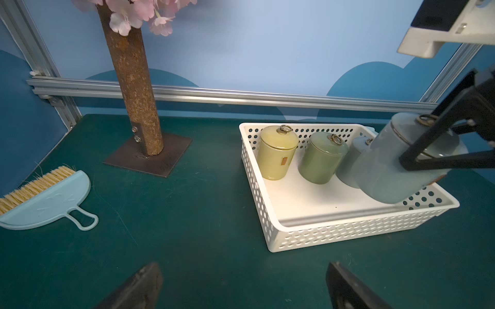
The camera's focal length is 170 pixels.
<question>To spot the green canister at (327, 149) near the end of an edge-to-edge sweep of the photo, should the sweep begin at the right or left edge?</question>
<answer>left</answer>
<question>Which side edge of the image, left or right, would the green canister at (327, 149) reach if pushed sideways along the longest route out?</question>
<answer>left</answer>
